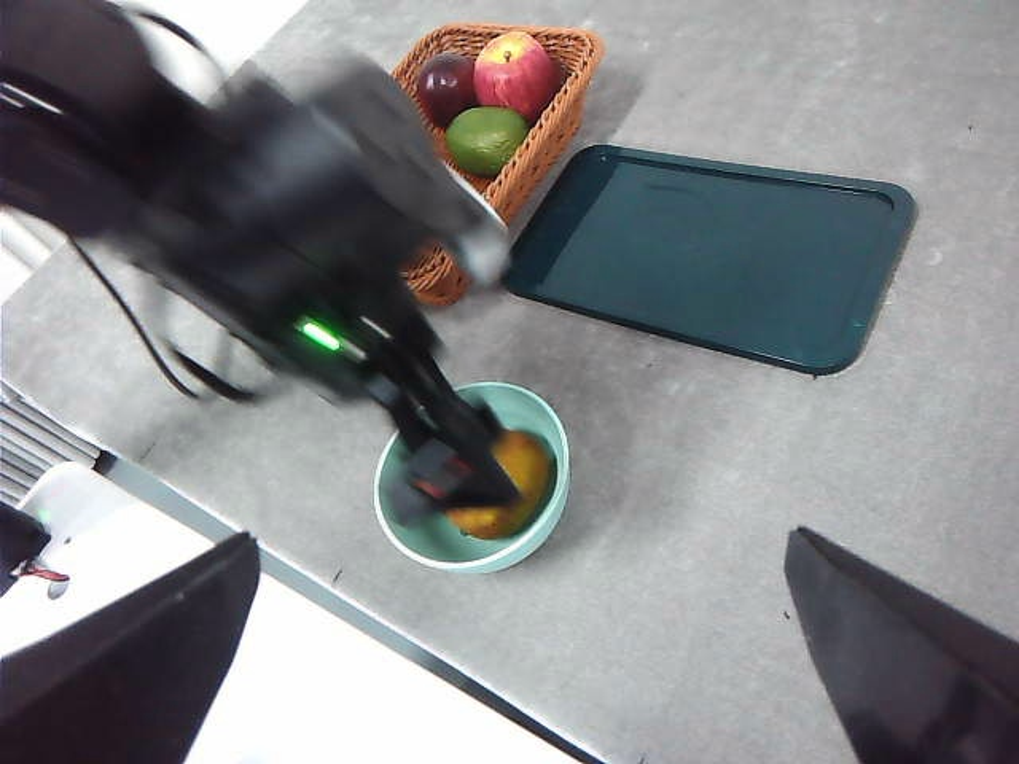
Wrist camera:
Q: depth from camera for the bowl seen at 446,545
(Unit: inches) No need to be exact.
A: 17in
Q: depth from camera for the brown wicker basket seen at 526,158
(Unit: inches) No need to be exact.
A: 22in
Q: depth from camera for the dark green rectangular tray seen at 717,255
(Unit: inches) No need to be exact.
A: 20in
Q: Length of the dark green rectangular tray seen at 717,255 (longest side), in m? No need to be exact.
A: 0.27m
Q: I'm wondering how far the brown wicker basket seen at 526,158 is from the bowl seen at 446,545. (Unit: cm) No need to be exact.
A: 30cm
